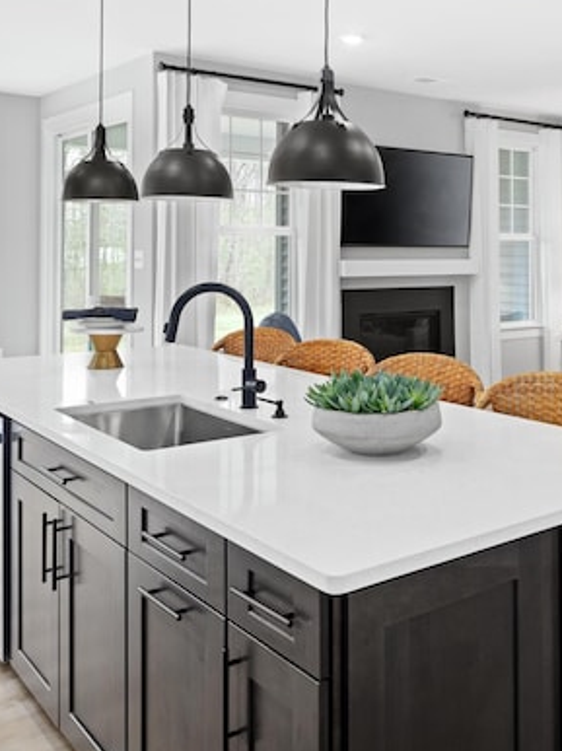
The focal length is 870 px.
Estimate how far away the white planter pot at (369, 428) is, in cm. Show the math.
Endpoints: (312, 427), (442, 421)
Real span ≈ 28.4 cm
Span in pixels = √((442 - 312)² + (427 - 421)²) = 130 px
Distance = focal length × real span / span in pixels = 870 × 28.4 / 130 = 190.1 cm
